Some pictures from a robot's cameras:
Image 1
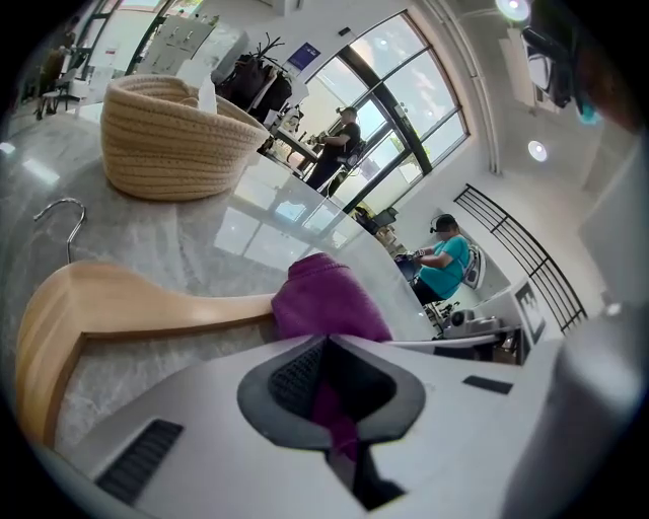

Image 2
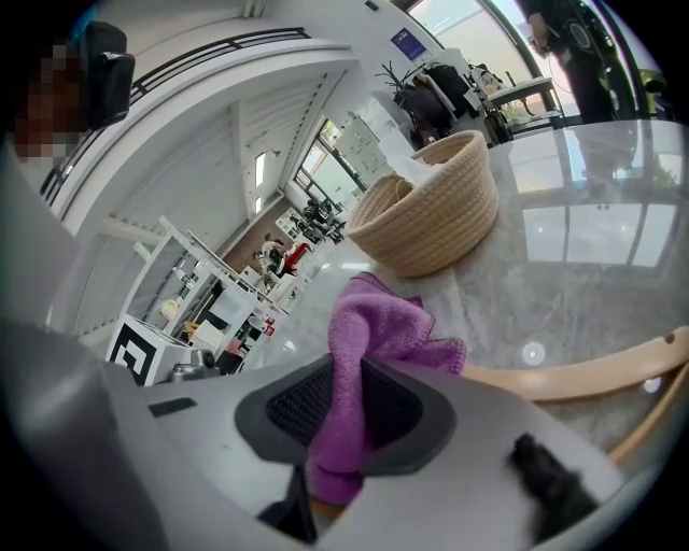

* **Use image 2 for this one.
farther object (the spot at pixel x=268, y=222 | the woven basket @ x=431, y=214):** spot at pixel x=268, y=222
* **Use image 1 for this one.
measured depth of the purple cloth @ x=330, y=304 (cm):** 11.9
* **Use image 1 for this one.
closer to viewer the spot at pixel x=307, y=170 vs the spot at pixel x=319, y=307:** spot at pixel x=319, y=307
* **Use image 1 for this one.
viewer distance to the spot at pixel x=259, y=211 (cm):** 20.9
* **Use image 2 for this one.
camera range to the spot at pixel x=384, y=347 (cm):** 10.0
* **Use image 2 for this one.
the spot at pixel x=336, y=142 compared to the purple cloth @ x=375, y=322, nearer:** purple cloth @ x=375, y=322
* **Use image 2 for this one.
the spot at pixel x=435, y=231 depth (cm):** 14.0
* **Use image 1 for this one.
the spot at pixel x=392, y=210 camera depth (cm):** 322.9
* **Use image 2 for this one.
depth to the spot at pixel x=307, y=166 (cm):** 418.5
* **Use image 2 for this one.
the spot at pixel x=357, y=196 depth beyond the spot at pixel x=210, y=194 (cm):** 180.8
